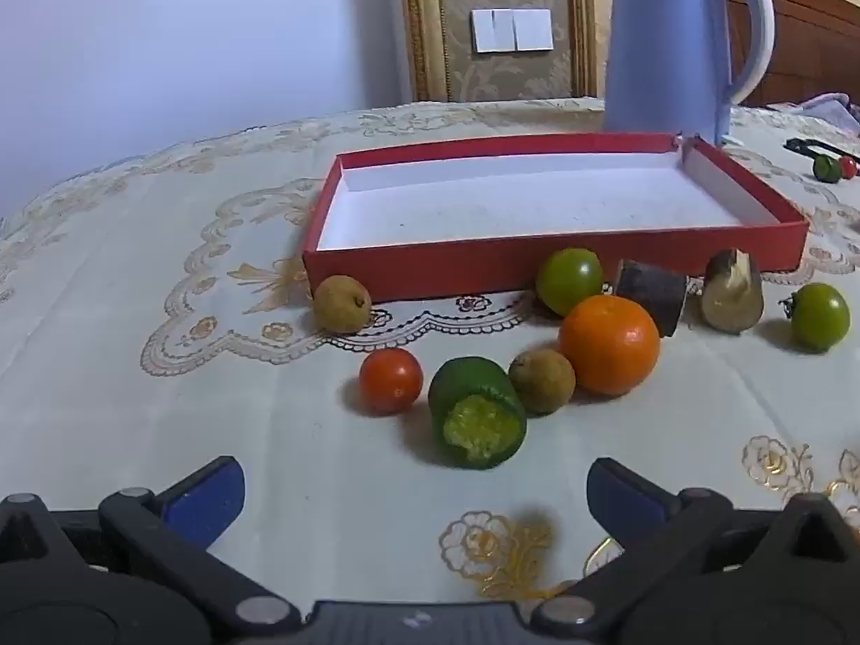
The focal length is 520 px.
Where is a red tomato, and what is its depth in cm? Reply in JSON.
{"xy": [389, 376], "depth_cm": 20.7}
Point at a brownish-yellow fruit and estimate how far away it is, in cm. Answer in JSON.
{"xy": [343, 307], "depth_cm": 25.4}
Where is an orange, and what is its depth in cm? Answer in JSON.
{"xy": [611, 338], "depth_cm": 19.7}
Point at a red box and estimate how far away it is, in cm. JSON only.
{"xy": [463, 216], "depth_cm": 36.6}
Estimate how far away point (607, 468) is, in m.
0.12
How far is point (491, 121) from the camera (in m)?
0.61
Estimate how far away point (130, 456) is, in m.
0.20
